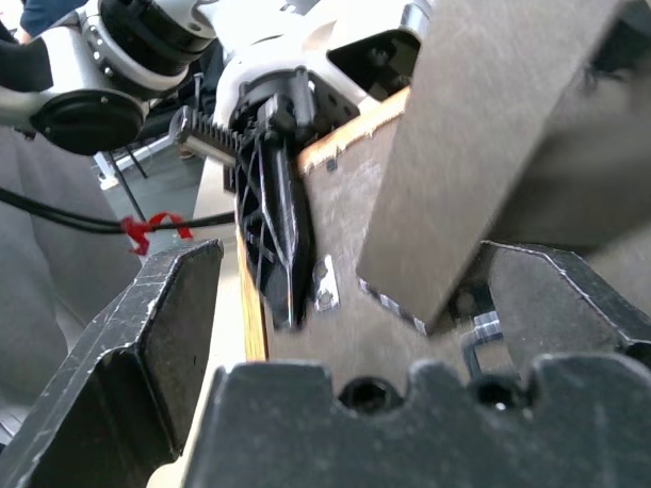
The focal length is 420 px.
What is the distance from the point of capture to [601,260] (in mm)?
98

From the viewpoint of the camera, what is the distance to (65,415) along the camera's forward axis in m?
0.053

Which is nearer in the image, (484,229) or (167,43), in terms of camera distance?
(484,229)

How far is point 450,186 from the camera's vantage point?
0.092 metres

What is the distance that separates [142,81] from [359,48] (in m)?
0.163

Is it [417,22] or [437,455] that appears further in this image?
[417,22]

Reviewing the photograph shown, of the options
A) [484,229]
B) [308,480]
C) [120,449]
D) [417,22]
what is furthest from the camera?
[417,22]

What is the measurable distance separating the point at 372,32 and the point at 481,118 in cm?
7.4

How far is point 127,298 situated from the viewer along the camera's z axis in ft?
0.223

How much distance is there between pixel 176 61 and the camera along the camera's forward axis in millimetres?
248

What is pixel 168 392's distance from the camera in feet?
0.217

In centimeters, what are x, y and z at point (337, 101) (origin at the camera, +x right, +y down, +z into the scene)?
(0.5, -5.8, 17.0)

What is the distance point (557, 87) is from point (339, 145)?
87 mm

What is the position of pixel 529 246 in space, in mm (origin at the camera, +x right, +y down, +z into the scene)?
(44, 1, 90)

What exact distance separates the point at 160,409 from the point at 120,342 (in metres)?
0.013

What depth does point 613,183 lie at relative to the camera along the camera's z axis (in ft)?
0.310

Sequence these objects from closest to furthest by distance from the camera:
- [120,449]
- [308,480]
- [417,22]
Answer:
[308,480] → [120,449] → [417,22]

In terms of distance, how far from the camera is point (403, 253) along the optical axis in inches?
4.17

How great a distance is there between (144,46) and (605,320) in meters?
0.260

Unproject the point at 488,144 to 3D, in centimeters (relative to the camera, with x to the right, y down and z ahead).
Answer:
(3.3, -2.0, 8.4)

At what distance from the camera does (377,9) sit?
0.466 ft

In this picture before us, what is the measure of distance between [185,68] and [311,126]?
0.500 feet

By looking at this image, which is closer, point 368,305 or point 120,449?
point 120,449
